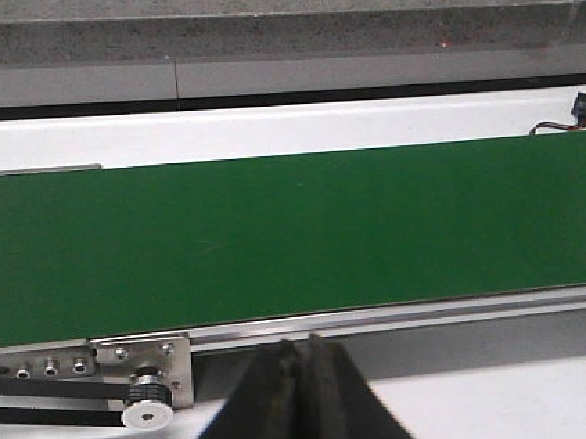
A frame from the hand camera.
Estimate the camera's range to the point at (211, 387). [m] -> ~0.424 m.
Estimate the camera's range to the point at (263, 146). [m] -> ~0.613 m.
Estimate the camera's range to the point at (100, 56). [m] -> ~0.602 m.
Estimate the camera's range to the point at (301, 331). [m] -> ~0.385 m.
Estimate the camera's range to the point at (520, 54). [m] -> ~0.675 m.
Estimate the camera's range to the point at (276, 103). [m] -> ~0.669 m.
